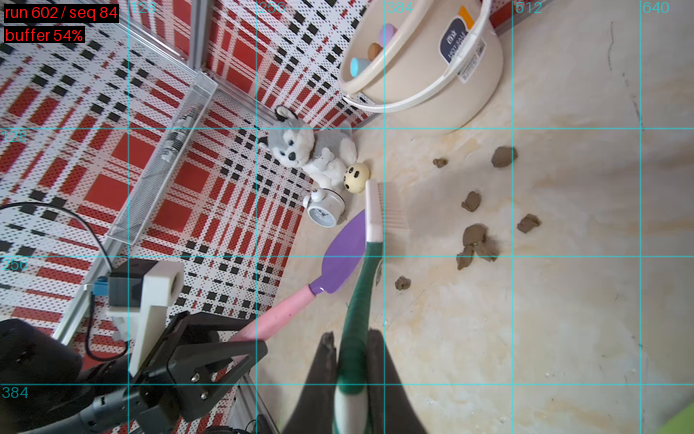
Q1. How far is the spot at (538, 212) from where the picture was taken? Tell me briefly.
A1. 25.9 centimeters from the camera.

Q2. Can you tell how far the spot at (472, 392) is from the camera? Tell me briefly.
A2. Its depth is about 24.7 centimeters.

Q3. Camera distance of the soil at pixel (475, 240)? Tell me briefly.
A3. I'd say 29.6 centimeters.

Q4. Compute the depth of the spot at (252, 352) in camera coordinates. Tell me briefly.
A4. Looks like 24.7 centimeters.

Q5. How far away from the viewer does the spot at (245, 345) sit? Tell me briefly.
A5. It's 24.5 centimeters away.

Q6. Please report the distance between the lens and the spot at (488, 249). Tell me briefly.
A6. Approximately 27.7 centimeters.

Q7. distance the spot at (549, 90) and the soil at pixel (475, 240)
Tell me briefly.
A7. Somewhere around 19.6 centimeters.

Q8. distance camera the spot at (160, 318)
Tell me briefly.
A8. Estimated at 22.5 centimeters.

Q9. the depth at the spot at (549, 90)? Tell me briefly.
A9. Depth: 29.9 centimeters.

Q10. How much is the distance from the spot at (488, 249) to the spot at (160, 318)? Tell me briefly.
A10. Best guess: 34.1 centimeters.

